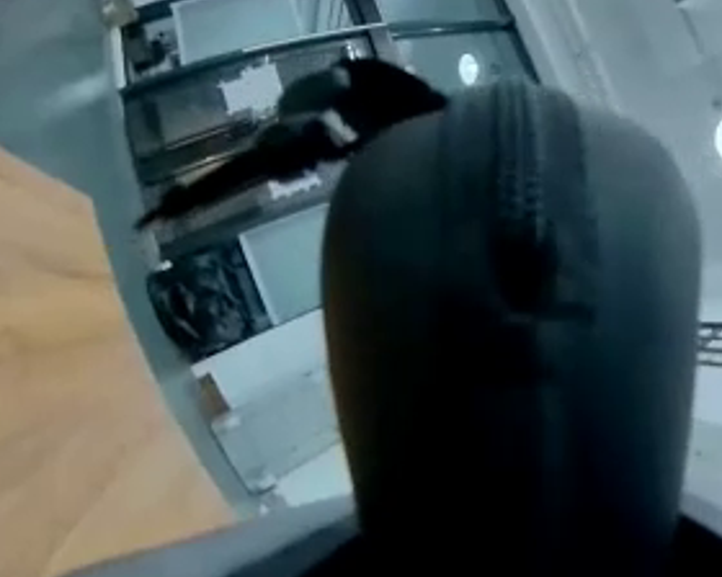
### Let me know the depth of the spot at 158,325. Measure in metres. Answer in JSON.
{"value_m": 2.83}

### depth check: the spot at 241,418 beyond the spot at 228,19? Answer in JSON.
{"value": false}

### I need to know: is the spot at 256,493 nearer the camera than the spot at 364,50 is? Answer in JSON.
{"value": true}

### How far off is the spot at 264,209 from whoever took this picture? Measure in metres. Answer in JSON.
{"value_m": 3.45}

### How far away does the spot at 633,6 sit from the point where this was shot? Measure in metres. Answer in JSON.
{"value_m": 2.94}

